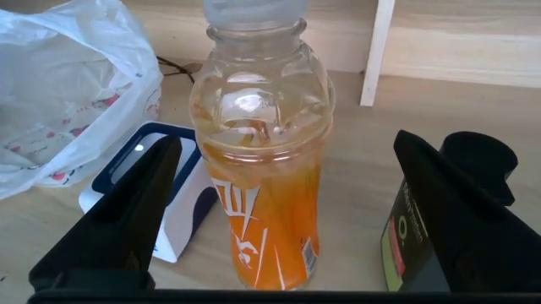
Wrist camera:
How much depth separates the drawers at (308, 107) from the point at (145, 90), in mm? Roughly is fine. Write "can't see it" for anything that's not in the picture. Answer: can't see it
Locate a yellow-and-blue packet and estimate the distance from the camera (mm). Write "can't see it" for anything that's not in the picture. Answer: can't see it
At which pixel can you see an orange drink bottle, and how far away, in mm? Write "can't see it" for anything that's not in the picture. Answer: (262, 211), 148 millimetres
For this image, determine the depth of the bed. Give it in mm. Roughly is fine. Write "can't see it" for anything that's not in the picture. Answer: can't see it
